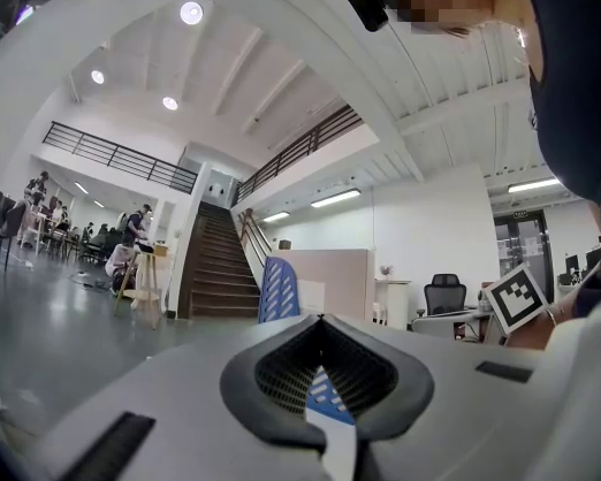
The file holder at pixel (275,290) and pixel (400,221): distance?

approx 298.2 cm

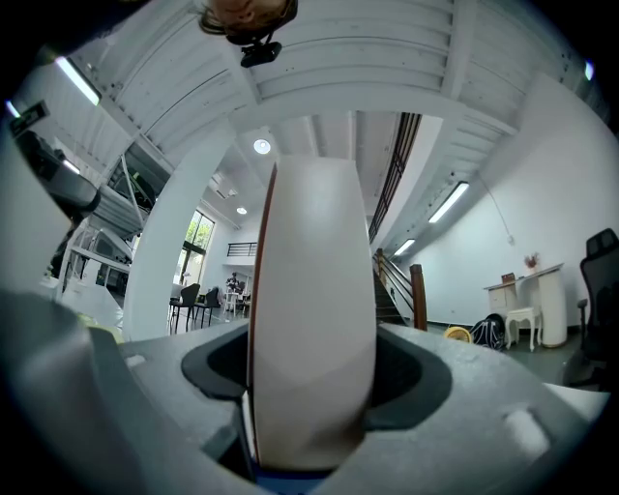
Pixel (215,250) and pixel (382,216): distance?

approx 841.2 cm

